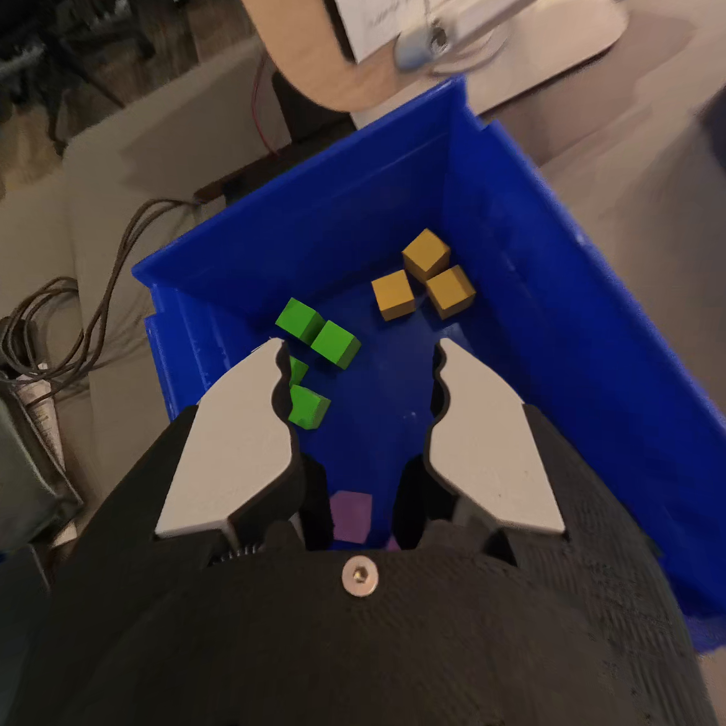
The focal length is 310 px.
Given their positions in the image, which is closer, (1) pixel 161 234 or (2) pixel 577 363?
(2) pixel 577 363

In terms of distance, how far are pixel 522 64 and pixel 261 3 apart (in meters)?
0.230

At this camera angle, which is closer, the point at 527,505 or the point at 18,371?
the point at 527,505

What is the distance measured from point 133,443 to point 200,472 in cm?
27.7

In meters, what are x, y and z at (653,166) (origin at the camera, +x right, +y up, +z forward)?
(0.213, 0.144, 0.227)

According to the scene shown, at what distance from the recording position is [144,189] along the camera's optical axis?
335 millimetres

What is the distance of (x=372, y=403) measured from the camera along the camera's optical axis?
24.0cm

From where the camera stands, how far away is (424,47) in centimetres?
15.5

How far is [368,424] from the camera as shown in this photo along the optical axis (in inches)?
9.37

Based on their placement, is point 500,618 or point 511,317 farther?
point 511,317

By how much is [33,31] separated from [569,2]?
191.6 cm

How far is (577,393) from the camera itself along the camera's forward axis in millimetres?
178

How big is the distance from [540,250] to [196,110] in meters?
0.394

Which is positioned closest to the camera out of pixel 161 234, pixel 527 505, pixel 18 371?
pixel 527 505

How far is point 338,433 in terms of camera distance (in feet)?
0.794

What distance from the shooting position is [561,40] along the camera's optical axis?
10.08 inches

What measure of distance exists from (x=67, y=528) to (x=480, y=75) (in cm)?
58.2

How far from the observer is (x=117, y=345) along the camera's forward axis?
0.305m

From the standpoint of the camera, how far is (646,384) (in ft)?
0.428

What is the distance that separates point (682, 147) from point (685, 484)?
0.809 ft

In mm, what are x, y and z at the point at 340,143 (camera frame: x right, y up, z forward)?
(-12, 118, 167)

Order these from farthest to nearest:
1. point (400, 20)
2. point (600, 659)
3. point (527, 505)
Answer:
point (400, 20), point (527, 505), point (600, 659)

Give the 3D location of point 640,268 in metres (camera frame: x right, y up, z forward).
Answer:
(0.195, 0.066, 0.217)
